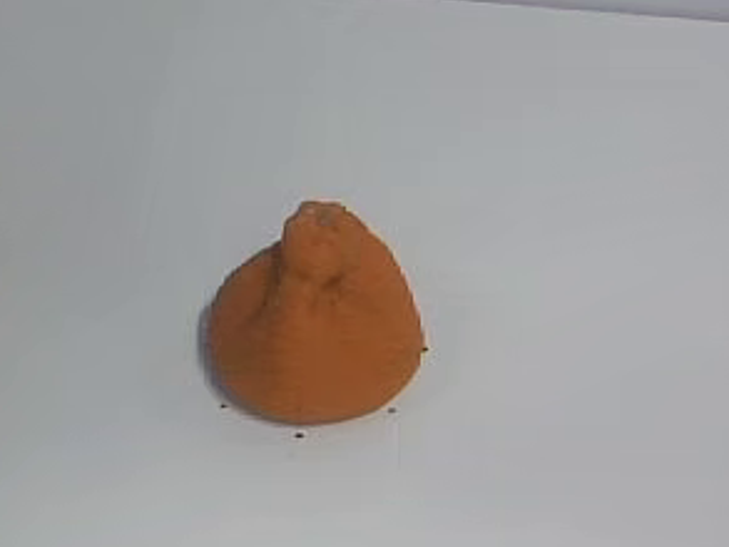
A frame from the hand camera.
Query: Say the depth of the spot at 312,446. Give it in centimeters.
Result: 45.2
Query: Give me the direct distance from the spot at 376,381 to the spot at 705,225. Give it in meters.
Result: 0.182
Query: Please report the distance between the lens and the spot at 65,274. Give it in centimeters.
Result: 52.3
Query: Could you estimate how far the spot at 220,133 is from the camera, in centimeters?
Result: 60.1
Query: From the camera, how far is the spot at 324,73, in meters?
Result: 0.641
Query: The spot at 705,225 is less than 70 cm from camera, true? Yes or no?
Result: Yes
